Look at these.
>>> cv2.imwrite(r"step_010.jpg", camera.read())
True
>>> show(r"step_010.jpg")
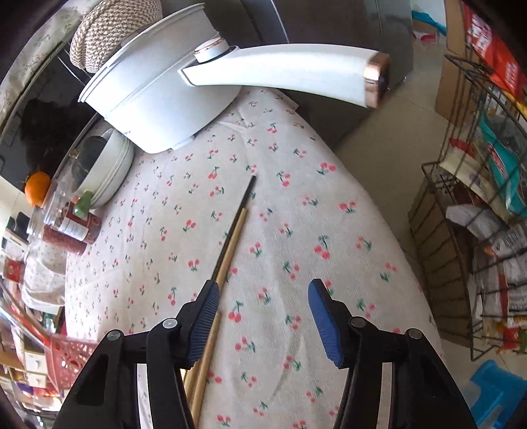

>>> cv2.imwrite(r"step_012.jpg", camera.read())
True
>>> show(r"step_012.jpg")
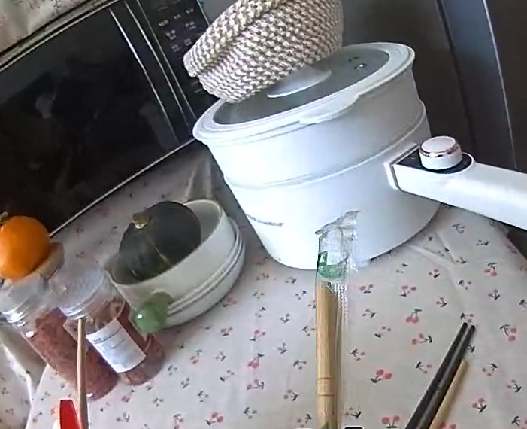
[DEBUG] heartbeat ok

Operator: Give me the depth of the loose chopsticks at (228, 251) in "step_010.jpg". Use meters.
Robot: ~0.176 meters
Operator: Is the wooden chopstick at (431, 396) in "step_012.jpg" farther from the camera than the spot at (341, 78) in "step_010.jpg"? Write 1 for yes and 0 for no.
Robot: 1
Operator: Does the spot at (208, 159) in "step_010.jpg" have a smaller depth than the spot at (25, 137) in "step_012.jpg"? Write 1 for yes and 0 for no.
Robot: 1
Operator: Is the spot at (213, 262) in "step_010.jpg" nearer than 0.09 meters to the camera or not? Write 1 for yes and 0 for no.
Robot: 0
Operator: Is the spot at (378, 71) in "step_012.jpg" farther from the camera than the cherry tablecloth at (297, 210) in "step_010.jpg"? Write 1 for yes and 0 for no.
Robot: 1
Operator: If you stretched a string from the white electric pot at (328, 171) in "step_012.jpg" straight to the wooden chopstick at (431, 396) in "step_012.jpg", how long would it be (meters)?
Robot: ~0.207 meters
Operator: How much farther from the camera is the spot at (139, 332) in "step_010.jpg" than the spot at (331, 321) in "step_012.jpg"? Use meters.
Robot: 0.052 meters
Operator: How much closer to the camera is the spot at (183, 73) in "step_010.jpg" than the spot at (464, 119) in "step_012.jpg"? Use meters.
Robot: 0.369 meters
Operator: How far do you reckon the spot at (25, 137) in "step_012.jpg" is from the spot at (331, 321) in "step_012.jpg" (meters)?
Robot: ~0.576 meters
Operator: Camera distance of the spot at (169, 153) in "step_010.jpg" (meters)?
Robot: ~0.279 meters
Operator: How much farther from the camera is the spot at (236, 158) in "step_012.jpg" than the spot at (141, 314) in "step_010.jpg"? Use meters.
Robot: 0.237 meters
